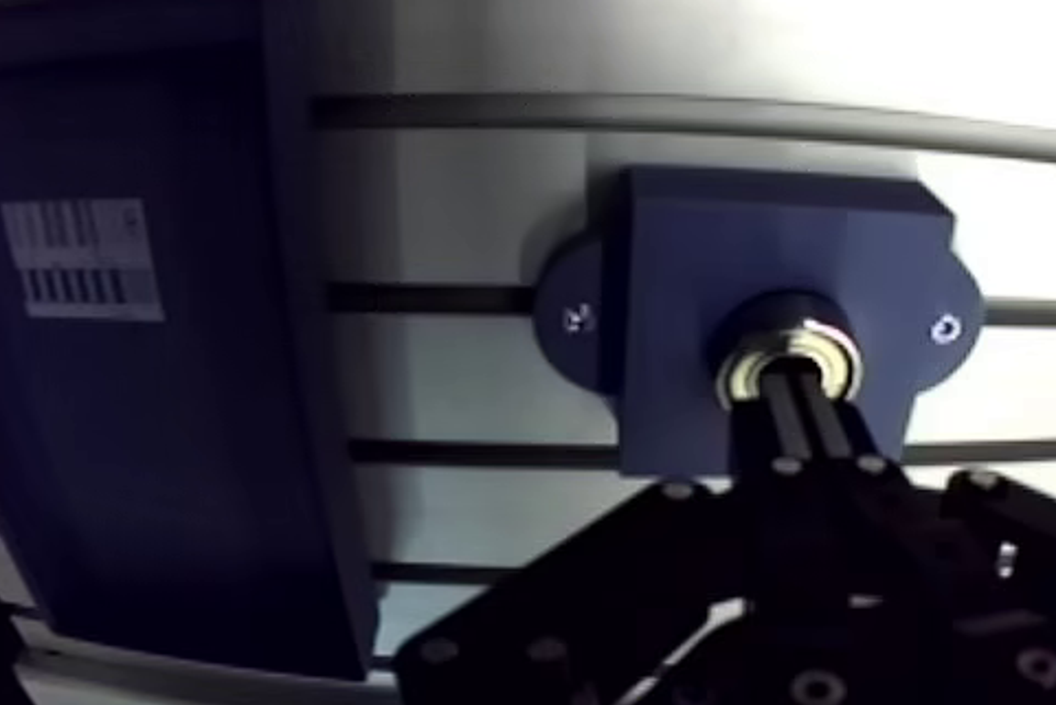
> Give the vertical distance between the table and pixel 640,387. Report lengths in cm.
~2.6 cm
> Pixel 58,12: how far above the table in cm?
~3.1 cm
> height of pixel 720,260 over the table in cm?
~2.5 cm
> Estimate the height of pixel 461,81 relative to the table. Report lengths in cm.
~0.0 cm
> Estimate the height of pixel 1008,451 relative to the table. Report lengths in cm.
~0.0 cm
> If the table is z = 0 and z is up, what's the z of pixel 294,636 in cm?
~2.0 cm
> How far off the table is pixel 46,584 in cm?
~2.6 cm
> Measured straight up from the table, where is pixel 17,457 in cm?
~1.6 cm
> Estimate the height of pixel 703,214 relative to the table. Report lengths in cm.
~2.4 cm
